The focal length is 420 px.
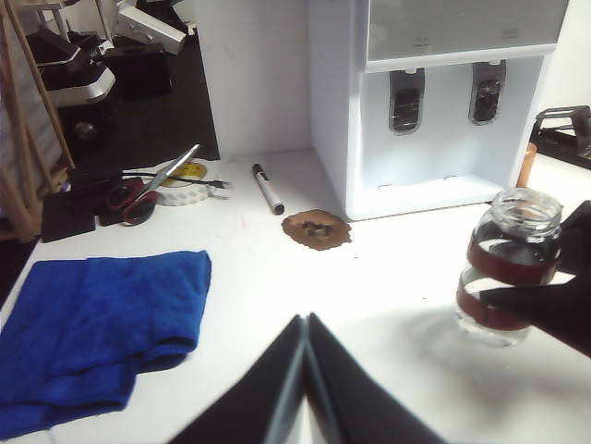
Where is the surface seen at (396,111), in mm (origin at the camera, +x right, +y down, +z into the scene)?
(114, -137, 514)

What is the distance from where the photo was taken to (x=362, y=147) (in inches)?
22.71

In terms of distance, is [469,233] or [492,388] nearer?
[492,388]

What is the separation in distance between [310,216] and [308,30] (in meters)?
0.322

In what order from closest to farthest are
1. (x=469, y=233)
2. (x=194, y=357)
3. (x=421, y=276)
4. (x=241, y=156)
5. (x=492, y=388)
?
(x=492, y=388) < (x=194, y=357) < (x=421, y=276) < (x=469, y=233) < (x=241, y=156)

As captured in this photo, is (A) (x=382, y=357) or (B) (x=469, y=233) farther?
(B) (x=469, y=233)

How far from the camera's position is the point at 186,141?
119.46 inches

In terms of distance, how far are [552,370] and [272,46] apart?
60.8cm

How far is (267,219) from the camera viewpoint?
62.7 cm

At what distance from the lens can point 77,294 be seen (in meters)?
0.499

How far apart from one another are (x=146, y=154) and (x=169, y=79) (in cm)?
132.6

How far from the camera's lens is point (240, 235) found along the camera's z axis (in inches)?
23.66

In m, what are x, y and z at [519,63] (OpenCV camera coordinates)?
(0.266, -0.197, 0.519)

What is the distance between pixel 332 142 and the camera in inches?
24.77

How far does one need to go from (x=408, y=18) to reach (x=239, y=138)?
427mm

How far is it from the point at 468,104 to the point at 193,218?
1.401 ft

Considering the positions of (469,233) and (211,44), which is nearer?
(469,233)

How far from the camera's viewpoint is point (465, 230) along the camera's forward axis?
22.64 inches

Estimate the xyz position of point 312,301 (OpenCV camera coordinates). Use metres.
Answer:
(0.010, 0.091, 0.490)

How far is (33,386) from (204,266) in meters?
0.205

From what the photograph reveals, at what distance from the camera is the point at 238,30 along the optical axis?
68.8 cm

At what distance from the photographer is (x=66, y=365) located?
0.410 m

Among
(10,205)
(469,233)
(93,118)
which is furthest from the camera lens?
(93,118)
